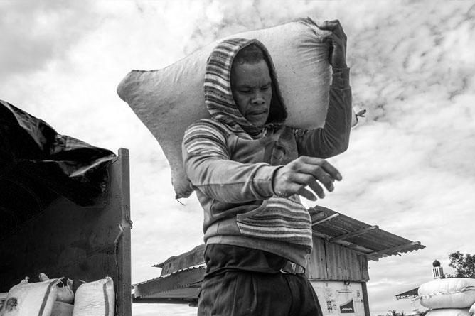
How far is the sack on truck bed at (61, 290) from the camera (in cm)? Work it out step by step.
Edge pixels: (38, 277), (73, 285)
True size ≈ 26.1 cm
Size in the image = √((73 - 38)² + (285 - 277)²) = 36 px
Focal length ≈ 460 px
Distance from the camera = focal length · true size / size in the image = 460 · 26.1 / 36 = 333.5 cm
